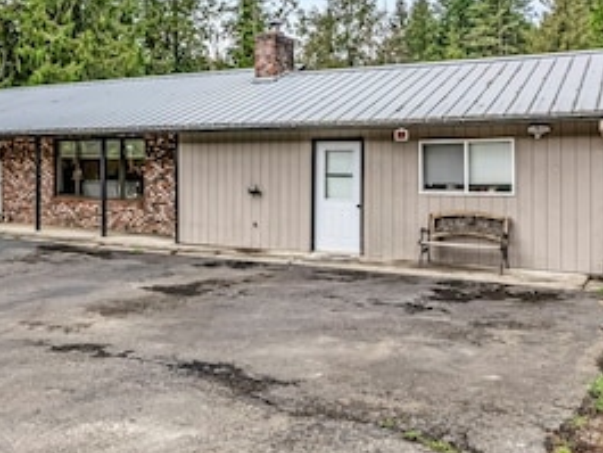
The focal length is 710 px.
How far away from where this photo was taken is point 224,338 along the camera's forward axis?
21.9 ft

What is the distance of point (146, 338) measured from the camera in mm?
6652

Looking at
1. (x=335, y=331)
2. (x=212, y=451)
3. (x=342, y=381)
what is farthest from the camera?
(x=335, y=331)

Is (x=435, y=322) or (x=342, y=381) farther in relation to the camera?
(x=435, y=322)

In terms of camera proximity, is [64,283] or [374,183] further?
[374,183]

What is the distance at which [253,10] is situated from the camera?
28.4 meters

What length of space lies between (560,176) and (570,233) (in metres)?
0.80

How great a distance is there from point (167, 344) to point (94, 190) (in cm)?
923

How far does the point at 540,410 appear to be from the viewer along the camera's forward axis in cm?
485

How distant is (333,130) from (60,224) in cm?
699

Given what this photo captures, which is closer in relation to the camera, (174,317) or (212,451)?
(212,451)

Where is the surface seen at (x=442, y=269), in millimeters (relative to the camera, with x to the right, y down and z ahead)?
(2015, 609, 10638)

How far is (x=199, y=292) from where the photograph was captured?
351 inches

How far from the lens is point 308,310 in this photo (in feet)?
25.9

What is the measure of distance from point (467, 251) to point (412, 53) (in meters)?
33.5

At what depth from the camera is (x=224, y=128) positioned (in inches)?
473

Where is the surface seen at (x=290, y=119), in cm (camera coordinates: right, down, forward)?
(-21, -177, 1161)

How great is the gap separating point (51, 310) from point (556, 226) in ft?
22.7

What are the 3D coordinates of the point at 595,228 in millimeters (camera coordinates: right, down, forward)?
(3937, 7, 10088)

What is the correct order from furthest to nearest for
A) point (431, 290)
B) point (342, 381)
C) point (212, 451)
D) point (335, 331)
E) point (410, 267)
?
point (410, 267)
point (431, 290)
point (335, 331)
point (342, 381)
point (212, 451)

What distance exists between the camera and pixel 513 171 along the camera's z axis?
10.6 m

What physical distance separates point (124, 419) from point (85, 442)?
0.41 meters

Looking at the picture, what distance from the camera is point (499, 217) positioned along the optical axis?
1066cm
